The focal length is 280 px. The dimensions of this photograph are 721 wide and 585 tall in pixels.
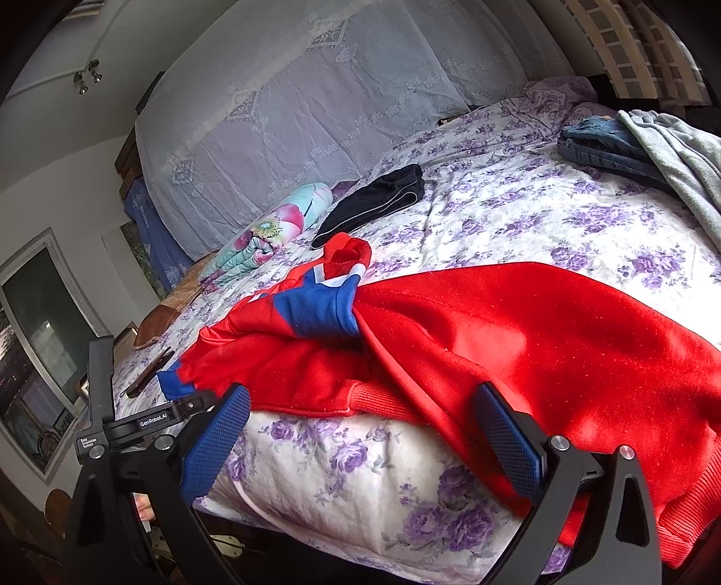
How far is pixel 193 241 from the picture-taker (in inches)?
48.57

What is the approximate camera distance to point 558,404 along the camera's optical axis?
92mm

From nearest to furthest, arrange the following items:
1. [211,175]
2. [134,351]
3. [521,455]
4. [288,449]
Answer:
[521,455] < [288,449] < [134,351] < [211,175]

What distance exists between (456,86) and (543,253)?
0.78 m

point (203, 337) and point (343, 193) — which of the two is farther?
point (343, 193)

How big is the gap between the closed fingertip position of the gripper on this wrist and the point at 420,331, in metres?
0.04

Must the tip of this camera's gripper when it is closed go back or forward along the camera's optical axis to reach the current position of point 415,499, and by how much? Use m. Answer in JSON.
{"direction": "back", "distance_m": 0.026}

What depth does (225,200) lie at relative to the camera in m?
1.09

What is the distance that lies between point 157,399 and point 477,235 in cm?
49.8

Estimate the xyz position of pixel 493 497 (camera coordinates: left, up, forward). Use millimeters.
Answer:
(-54, -79, 85)

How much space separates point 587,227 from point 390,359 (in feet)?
0.67

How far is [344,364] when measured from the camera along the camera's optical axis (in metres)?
0.18

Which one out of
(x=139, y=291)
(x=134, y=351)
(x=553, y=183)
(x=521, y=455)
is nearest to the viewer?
(x=521, y=455)

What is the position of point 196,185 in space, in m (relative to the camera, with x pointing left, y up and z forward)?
(0.781, 0.571, 1.049)

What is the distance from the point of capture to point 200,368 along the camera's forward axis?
0.914ft

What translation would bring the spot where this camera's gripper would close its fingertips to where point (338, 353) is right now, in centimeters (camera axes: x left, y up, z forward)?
(1.9, 0.3, 7.0)

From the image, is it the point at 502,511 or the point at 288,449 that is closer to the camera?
the point at 502,511

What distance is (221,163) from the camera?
0.98m

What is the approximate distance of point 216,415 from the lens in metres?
0.08

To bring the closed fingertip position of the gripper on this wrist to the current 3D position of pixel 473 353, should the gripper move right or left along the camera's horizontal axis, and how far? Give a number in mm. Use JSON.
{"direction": "right", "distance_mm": 54}

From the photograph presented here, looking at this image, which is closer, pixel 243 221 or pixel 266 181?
pixel 266 181

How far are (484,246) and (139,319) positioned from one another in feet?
6.81

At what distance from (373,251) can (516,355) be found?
0.914 feet

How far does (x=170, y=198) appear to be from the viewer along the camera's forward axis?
3.577 ft

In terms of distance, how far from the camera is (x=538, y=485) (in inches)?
2.07

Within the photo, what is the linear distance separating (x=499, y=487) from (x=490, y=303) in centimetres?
9.8

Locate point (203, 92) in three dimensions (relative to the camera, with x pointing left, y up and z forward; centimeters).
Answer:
(70.2, 94.5, 79.6)
